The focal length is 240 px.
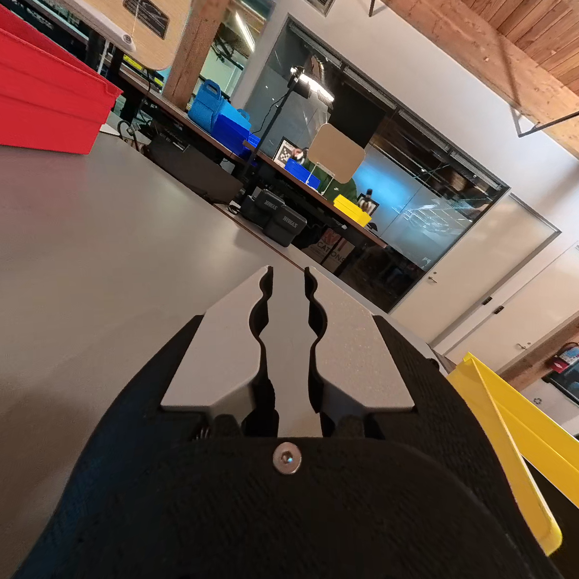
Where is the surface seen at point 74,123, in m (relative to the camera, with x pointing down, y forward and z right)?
(-0.205, 0.301, -0.266)

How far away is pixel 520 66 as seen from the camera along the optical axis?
2823mm

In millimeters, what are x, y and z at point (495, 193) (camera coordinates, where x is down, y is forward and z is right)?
(-1348, 3398, 2875)

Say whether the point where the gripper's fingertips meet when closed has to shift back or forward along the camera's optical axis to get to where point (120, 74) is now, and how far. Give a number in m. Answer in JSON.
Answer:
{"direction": "forward", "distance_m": 1.460}

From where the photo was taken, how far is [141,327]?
17.9cm

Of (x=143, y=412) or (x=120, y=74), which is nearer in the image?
(x=143, y=412)

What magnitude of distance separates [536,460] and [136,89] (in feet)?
8.63

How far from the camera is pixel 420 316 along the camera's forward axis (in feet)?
13.41

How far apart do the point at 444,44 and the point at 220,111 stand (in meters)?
3.00

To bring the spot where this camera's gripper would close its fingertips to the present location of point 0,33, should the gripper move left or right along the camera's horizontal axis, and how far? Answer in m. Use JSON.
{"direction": "left", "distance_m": 0.230}

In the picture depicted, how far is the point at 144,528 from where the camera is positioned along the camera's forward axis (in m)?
0.04

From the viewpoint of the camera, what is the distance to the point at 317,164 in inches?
64.35

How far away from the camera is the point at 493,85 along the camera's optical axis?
2928 millimetres

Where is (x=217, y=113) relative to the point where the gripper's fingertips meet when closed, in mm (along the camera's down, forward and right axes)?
(-1353, 1736, -559)

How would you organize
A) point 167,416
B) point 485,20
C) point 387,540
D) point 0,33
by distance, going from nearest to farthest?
point 387,540 → point 167,416 → point 0,33 → point 485,20

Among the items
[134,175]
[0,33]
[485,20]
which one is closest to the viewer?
[0,33]

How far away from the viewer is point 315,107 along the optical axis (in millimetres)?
3487

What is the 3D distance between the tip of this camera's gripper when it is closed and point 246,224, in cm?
46.2

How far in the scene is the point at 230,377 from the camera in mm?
71

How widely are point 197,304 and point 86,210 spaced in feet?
0.51

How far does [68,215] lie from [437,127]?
4.23 m

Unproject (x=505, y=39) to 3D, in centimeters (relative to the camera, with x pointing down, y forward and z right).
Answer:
(-284.9, 277.3, 246.7)

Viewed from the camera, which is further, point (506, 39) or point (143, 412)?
point (506, 39)

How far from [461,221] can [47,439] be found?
4484mm

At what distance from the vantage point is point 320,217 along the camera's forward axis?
172.9 centimetres

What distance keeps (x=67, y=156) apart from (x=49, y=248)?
224 mm
